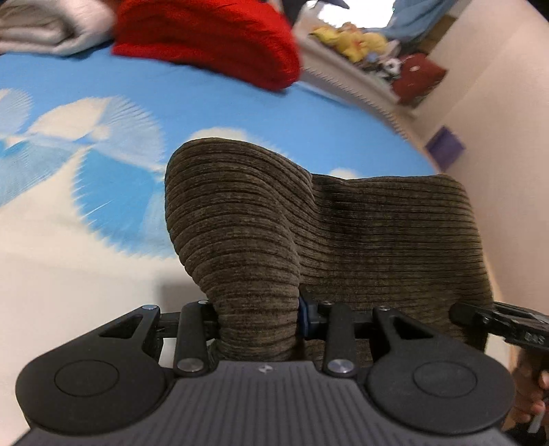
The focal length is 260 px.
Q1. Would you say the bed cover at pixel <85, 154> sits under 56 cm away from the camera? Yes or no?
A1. Yes

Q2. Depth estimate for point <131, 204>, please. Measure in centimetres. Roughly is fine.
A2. 30 cm

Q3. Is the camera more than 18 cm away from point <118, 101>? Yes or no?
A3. Yes

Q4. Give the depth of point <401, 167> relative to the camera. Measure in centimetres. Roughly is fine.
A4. 87 cm

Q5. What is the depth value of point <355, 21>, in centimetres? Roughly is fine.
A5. 145 cm

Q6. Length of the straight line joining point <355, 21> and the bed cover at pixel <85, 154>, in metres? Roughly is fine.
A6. 2.18 m

